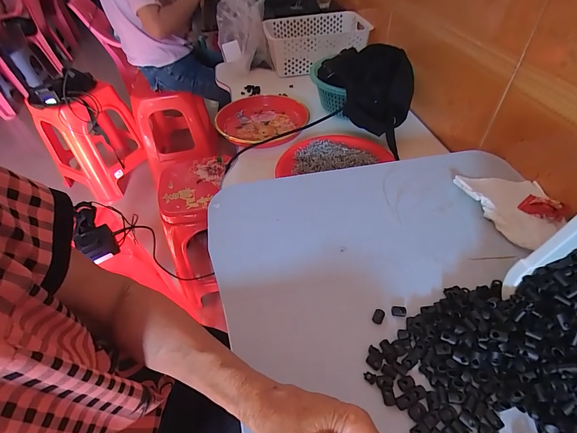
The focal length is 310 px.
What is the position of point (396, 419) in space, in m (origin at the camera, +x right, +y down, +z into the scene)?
(0.098, 0.185, 0.281)

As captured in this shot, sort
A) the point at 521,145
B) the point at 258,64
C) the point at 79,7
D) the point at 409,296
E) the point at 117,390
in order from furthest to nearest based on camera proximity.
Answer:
the point at 79,7 > the point at 258,64 > the point at 521,145 > the point at 409,296 > the point at 117,390

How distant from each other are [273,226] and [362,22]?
825mm

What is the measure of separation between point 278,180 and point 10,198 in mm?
329

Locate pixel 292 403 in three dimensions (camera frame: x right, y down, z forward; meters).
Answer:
(0.003, 0.137, 0.226)

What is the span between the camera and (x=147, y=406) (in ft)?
1.050

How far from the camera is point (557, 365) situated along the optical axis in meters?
0.270

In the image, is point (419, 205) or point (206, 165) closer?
point (419, 205)

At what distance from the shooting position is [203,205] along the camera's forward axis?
0.921 m

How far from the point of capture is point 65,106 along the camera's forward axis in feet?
4.554

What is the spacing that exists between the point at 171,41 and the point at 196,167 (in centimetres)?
67.4

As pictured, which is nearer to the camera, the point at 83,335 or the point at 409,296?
the point at 83,335

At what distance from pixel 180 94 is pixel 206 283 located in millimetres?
950

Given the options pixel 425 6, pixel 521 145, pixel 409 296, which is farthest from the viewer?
pixel 425 6

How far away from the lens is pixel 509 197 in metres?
0.452

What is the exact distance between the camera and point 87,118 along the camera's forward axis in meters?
1.458

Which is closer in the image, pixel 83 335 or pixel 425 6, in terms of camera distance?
pixel 83 335

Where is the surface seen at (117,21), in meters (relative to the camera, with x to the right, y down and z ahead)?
(-0.742, -0.844, 1.340)

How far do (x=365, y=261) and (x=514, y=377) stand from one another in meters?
0.183

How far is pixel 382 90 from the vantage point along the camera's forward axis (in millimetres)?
687

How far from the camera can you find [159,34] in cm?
133.5

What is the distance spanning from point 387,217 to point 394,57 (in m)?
0.429

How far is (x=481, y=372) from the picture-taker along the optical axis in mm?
293
